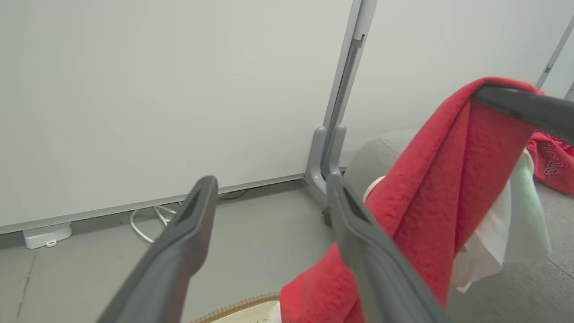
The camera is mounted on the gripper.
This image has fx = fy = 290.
distance between the point at <501, 67> and the point at <74, 105> (inches) = 53.3
distance between the point at <415, 163> and the point at <251, 45> (inches) = 21.6
distance between the point at <566, 45> and the point at <402, 5> (inches) = 38.0
the point at <415, 163> z-depth (inches) = 6.7
